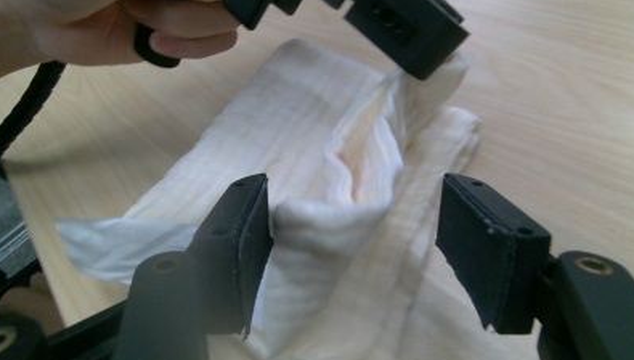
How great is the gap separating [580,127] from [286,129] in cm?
14.7

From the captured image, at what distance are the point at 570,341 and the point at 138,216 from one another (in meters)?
0.190

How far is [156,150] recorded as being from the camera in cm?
22.1

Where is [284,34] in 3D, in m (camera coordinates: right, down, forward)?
(-0.024, -0.110, 0.264)

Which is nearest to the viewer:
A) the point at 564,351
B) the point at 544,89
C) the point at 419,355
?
the point at 564,351

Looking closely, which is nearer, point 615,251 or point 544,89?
point 615,251

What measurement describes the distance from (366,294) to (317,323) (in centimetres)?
2.3

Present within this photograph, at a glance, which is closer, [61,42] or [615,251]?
[615,251]

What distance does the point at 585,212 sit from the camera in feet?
0.445

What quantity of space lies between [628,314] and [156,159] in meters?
0.222

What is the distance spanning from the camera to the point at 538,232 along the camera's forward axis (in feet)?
0.219

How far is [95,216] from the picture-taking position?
0.656ft

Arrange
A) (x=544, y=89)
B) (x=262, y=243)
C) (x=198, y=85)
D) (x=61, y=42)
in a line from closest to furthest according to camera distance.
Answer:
(x=262, y=243), (x=61, y=42), (x=544, y=89), (x=198, y=85)

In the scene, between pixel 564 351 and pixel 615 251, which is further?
pixel 615 251

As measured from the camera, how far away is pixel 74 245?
0.168m

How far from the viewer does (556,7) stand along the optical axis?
209mm

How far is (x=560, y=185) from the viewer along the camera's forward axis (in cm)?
14.4

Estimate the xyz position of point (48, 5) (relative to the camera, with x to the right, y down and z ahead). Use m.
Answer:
(-0.103, -0.067, 0.135)

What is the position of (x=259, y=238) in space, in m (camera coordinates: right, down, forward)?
(-0.014, 0.015, 0.088)

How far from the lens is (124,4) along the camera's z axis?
0.499ft

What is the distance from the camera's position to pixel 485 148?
6.45 inches

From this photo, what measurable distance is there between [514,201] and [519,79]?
7.7 cm

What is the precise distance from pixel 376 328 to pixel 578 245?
3.27 inches
